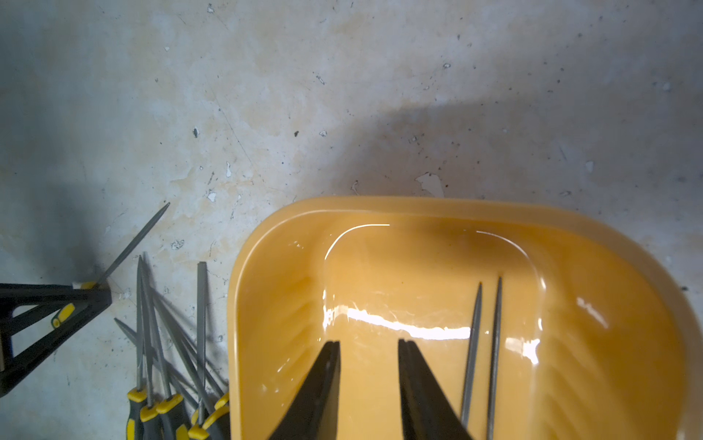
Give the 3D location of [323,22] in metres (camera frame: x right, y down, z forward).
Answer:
(-0.024, -0.113, 0.154)

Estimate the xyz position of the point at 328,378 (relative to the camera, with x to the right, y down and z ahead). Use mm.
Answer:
(-11, 51, 83)

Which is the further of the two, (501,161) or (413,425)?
(501,161)

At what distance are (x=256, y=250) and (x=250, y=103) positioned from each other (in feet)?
0.382

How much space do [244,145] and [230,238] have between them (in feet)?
0.217

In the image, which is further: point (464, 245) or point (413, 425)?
point (464, 245)

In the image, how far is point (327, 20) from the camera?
0.154 m

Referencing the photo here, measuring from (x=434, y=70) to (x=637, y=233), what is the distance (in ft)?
0.434

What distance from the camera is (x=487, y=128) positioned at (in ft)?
0.451

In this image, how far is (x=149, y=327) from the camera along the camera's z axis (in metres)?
0.218

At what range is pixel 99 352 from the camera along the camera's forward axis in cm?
23.9

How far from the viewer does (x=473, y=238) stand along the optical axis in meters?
0.141

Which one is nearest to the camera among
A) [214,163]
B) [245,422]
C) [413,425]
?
[413,425]

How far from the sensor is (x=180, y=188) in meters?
0.195

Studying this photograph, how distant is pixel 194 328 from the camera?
8.12 inches

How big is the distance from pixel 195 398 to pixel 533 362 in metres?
0.264

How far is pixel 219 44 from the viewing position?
0.572ft
